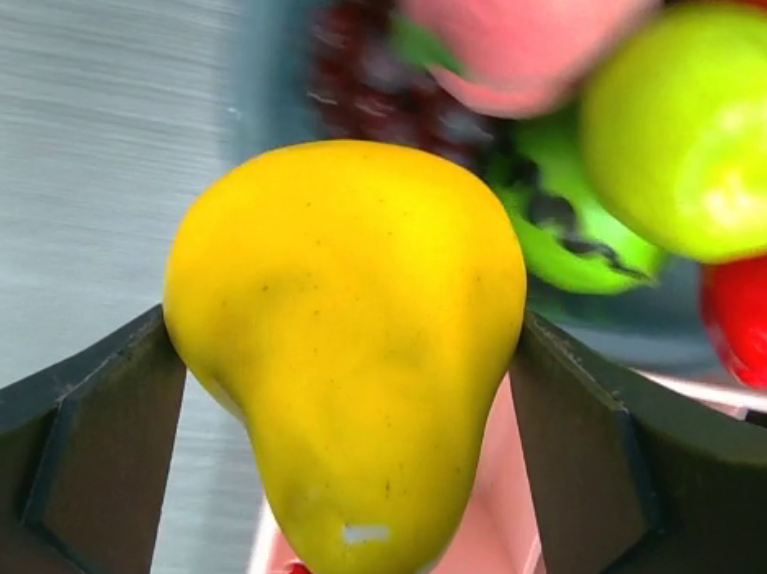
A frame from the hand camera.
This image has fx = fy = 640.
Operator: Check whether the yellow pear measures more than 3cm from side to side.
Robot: Yes
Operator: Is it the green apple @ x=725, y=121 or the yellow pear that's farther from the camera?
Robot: green apple
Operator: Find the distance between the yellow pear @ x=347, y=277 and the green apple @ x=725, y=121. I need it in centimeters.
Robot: 11.6
